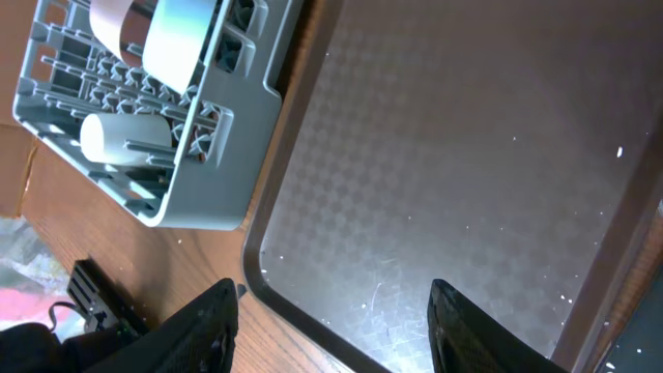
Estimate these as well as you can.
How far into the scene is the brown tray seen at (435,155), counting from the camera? ~0.282 m
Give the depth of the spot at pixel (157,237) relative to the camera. ~0.484 m
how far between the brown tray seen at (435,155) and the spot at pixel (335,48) ~0.157 m
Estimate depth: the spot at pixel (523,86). ~0.251 m
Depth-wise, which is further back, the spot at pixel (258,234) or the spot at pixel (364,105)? The spot at pixel (258,234)
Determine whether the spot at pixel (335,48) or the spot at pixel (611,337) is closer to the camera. The spot at pixel (611,337)
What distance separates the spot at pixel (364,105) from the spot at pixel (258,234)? ~0.183 m
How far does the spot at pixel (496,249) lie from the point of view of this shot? ~0.251 m
